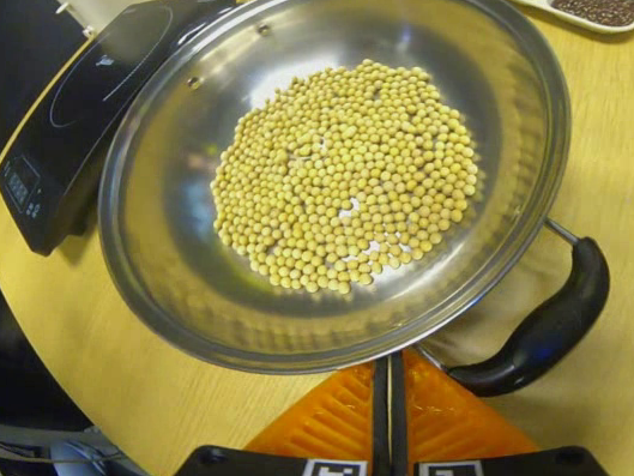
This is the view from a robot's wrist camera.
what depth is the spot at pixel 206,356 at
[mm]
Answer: 143
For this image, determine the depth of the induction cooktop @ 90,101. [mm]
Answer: 331
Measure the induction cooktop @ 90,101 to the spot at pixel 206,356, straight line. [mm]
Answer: 342
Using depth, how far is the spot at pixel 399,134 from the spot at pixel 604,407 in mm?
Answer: 204
